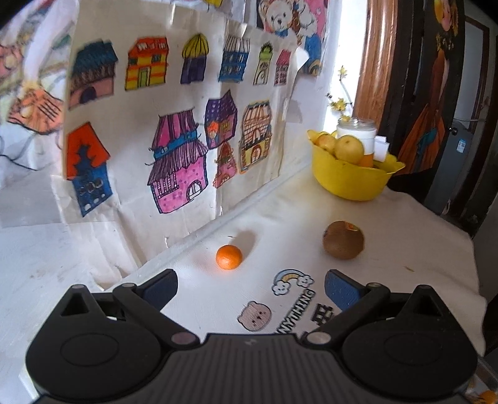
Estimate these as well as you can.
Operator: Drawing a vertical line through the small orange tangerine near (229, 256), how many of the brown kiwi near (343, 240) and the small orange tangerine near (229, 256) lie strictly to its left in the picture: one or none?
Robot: none
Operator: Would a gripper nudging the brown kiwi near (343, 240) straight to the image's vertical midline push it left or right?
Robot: left
